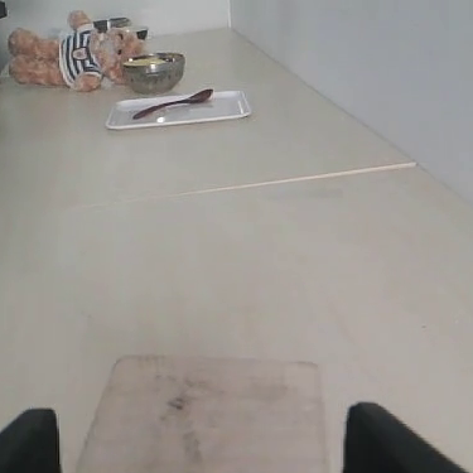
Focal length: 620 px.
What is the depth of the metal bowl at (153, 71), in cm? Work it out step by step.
Physical span: about 13.6 cm
Opposite edges: (122, 73), (183, 73)
Apparent span = 183 - 122 = 61 px
Distance = focal length * physical span / apparent span = 620 * 13.6 / 61 = 138.2 cm
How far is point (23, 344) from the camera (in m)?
0.550
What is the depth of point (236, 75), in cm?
145.8
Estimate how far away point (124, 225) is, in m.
0.756
